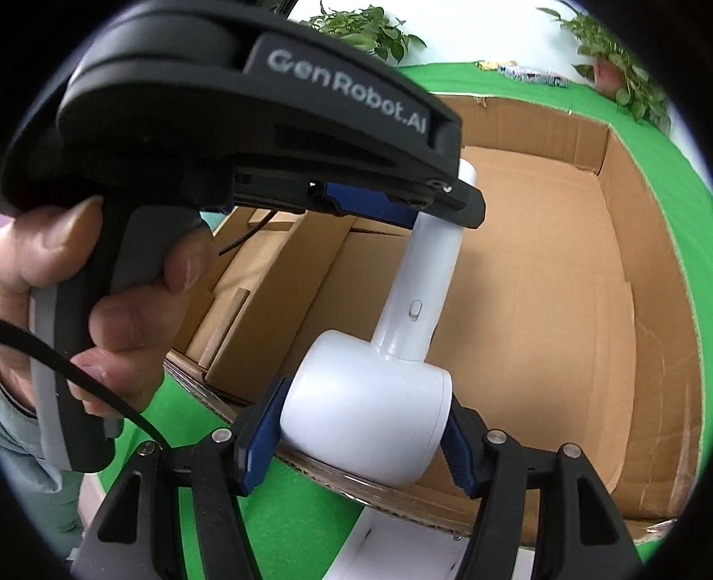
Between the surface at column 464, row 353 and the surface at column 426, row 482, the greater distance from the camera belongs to the surface at column 464, row 353.
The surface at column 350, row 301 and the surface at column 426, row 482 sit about 13 cm from each other.
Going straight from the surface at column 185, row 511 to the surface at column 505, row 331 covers 28 cm.
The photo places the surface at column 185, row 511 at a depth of 14 cm.
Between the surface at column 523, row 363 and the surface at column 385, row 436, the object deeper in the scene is the surface at column 523, row 363.
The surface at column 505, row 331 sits 15 cm from the camera.
